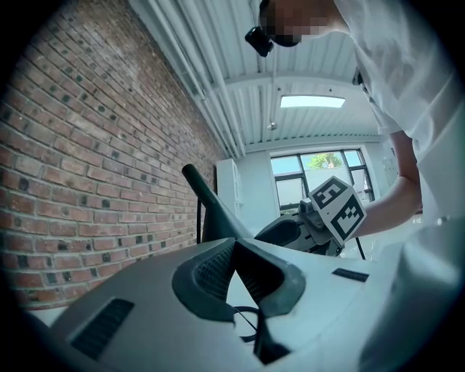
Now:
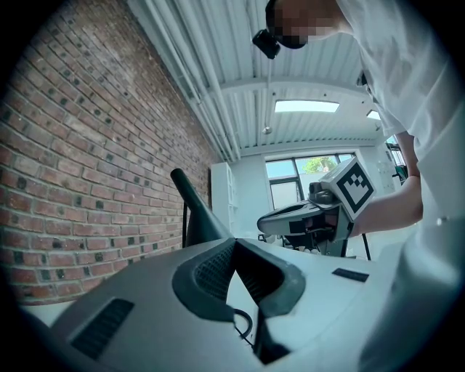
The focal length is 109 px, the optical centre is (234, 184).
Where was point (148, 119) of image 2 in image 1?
[153, 116]
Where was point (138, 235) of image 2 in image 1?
[146, 233]
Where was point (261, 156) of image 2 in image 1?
[267, 152]
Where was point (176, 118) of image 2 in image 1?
[181, 115]
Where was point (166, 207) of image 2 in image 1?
[173, 204]
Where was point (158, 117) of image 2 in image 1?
[164, 113]
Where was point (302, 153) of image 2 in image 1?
[307, 149]
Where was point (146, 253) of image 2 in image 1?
[154, 251]
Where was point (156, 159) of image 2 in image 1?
[163, 156]
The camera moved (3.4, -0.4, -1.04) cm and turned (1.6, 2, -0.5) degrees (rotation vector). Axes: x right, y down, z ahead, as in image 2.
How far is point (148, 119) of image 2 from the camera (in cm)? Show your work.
Match in image 1: (153, 116)
Lens distortion: too large to triangulate
Depth by eye: about 61.3 cm
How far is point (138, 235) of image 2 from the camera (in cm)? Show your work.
Match in image 1: (146, 233)
Lens distortion: too large to triangulate
Depth by eye: about 48.3 cm
